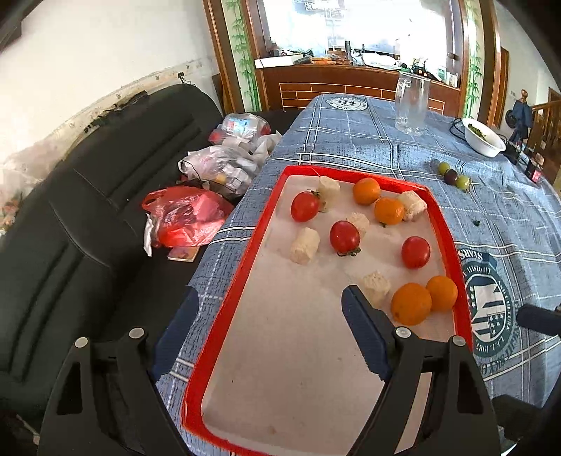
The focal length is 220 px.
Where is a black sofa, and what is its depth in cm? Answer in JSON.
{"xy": [87, 224], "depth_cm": 53.0}
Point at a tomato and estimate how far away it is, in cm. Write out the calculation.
Location: (345, 236)
Opposite edges: (336, 221), (351, 252)
Span in the image = sqrt((351 - 336)**2 + (252 - 221)**2) = 34 px
Real span ~ 3.2 cm
Distance from the camera = focal length * real span / span in the image = 220 * 3.2 / 34 = 20.7 cm
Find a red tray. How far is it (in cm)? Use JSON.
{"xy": [242, 270], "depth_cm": 17.4}
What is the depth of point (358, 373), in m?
0.127
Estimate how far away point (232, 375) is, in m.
0.130
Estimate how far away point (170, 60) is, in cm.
92.5
